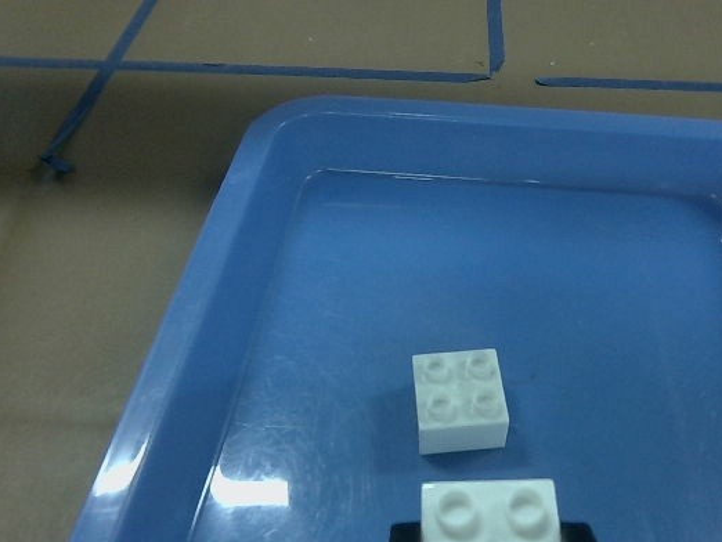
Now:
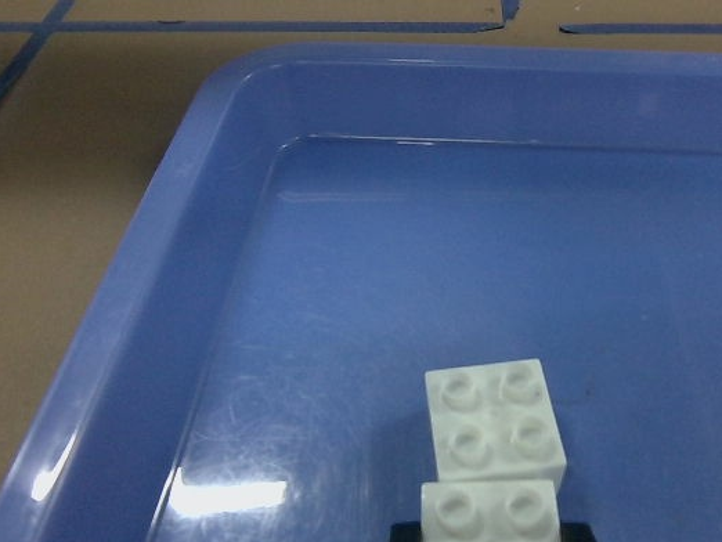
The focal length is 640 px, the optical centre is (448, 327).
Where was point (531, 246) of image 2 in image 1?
[499, 264]
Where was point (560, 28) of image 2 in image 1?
[536, 81]
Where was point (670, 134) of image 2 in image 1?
[614, 177]
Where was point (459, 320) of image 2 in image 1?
[441, 319]
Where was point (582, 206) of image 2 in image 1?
[541, 233]
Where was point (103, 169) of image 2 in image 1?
[163, 191]
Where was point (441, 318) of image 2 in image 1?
[427, 318]
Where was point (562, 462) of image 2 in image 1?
[506, 420]
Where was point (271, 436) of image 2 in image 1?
[298, 400]
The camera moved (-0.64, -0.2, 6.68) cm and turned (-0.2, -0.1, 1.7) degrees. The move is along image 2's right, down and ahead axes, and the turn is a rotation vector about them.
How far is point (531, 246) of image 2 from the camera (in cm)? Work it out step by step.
Match in image 1: (499, 264)
Lens distortion: small
Corrected for the turn = (499, 264) rotated by (0.2, 0.1, -1.7) degrees = (498, 260)
Shift in x = 498 - 531 = -33 px
Pixels from centre = 498 - 448 = 50 px
Depth = (focal length * move right - pixels from centre * move ahead) / shift = (640 * (-0.64) - 50 * 6.68) / (-33) = (-409.6 - 334) / (-33) = -743.6 / (-33) = 22.5 cm
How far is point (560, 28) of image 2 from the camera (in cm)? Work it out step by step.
Match in image 1: (536, 81)
Lens distortion: small
Corrected for the turn = (536, 81) rotated by (0.2, 0.1, -1.7) degrees = (530, 76)
Shift in y = 76 - 28 = 48 px
Pixels from centre = 76 - 327 = -251 px
Depth = (focal length * move down - pixels from centre * move ahead) / shift = (640 * (-0.2) - (-251) * 6.68) / 48 = (-128 - (-1676.68)) / 48 = 1548.68 / 48 = 32.3 cm
